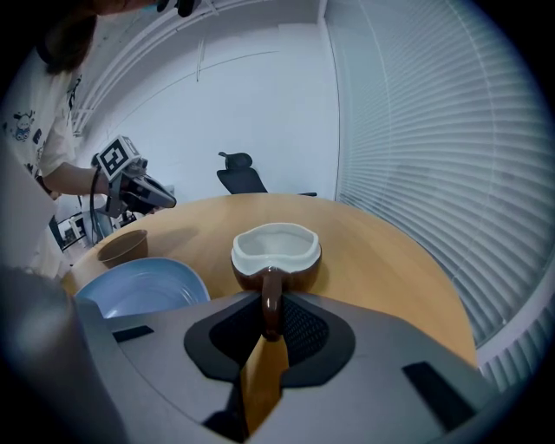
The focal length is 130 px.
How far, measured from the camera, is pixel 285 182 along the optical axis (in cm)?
122.6

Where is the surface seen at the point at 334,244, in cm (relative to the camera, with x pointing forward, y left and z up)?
(26.0, -12.1, -4.5)

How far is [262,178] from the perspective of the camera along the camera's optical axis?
122.2cm

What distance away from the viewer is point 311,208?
0.512 metres

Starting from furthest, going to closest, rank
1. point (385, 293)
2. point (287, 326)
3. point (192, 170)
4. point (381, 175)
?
point (192, 170)
point (381, 175)
point (385, 293)
point (287, 326)

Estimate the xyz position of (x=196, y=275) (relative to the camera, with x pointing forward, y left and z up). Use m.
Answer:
(0.134, 0.094, -0.061)

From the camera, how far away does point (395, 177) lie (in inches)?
13.71

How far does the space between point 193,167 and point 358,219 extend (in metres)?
1.407

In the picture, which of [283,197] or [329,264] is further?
[283,197]

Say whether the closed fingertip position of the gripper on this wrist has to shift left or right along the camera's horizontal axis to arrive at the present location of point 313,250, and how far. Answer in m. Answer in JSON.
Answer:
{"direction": "right", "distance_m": 0.044}

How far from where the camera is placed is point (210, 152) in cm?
107.3

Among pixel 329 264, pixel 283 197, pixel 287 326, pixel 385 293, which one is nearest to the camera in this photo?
pixel 287 326

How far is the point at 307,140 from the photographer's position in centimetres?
104.8

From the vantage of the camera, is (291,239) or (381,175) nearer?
(291,239)

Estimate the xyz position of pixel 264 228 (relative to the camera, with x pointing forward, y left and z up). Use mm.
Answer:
(163, 15, -6)

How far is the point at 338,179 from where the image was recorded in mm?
929

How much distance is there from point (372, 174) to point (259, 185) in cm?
87.8

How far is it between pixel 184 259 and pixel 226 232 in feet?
0.404

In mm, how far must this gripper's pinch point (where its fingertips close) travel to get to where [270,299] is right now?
15

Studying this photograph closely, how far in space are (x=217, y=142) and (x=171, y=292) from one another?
51.86 inches

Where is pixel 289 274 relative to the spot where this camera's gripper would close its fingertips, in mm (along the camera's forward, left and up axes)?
(5, -18, 8)

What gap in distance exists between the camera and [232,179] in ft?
2.955

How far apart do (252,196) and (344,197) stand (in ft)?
2.046

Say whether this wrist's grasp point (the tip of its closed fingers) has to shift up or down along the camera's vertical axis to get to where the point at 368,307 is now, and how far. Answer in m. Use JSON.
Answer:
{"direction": "down", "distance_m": 0.050}

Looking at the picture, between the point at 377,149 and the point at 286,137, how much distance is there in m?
0.851

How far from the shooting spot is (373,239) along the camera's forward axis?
0.274 m

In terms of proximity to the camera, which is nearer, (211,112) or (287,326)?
(287,326)
